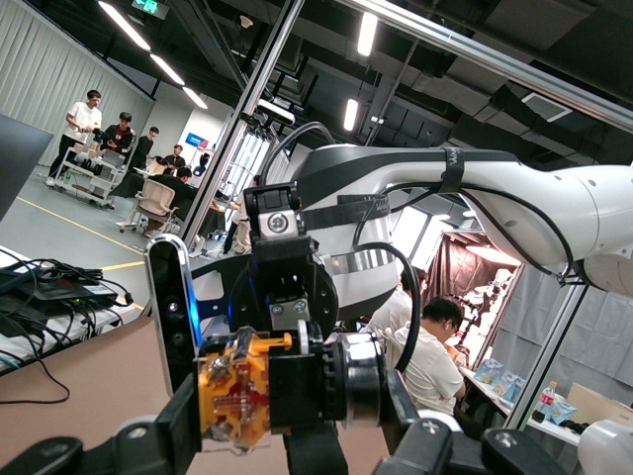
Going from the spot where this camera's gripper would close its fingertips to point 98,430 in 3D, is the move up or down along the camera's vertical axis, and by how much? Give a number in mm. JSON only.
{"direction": "down", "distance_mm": 264}

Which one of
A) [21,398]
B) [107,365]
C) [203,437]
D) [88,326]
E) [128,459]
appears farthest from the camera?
[88,326]

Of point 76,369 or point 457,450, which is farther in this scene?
point 76,369

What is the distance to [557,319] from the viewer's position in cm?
122.8

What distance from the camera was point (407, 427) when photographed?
0.114 meters

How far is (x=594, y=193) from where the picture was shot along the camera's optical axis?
42.1cm

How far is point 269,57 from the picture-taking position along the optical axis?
113.8cm

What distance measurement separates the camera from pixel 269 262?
20.5 cm

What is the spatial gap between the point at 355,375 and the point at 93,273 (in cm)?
120.5

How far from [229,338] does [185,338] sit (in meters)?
0.067

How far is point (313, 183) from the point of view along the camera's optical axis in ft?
1.210

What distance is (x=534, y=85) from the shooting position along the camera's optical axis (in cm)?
119.0

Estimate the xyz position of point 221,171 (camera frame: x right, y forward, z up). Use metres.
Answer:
(-0.299, 1.160, 0.212)

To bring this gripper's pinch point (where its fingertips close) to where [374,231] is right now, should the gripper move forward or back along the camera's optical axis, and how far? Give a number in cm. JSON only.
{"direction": "forward", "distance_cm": 19.0}

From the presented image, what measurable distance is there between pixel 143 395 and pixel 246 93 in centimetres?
85.4

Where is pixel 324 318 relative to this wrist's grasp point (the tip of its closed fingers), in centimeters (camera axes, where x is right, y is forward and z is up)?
(1.4, 10.5, 0.9)

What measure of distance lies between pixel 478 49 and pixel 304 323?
126.8 centimetres

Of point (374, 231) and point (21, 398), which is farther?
point (21, 398)

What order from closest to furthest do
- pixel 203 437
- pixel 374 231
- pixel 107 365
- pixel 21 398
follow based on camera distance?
pixel 203 437, pixel 374 231, pixel 21 398, pixel 107 365

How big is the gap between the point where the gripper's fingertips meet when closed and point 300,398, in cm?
1.8

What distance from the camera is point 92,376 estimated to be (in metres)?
0.791

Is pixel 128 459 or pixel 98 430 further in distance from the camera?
pixel 98 430

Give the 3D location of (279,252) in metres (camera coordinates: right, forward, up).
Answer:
(-0.021, 0.205, -0.006)

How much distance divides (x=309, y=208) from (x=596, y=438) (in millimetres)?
692

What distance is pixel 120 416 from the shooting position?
28.19 inches

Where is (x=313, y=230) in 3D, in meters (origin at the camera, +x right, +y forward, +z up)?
(-0.006, 0.348, 0.011)

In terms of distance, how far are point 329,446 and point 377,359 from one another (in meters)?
0.040
